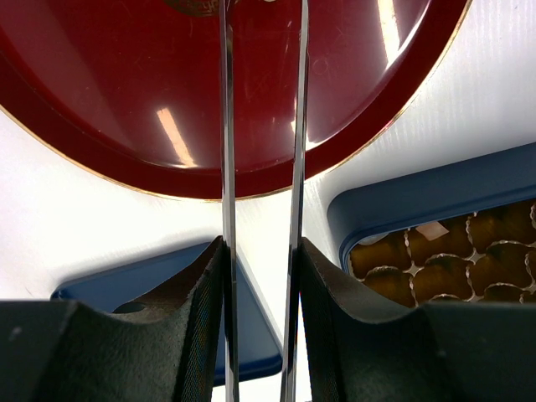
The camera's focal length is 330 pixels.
Input: Can you tell me if the lacquer-red plate seen at (110, 79) is right or left of the gridded tray seen at (473, 257) in this shot?
Output: left
Input: moving the gripper 6 centimeters forward: do the fingertips end up past the gridded tray seen at (473, 257)?
Output: yes
Input: Please state whether the gridded tray seen at (473, 257) is down or up from the lacquer-red plate seen at (110, 79) in the image frame.
Output: down
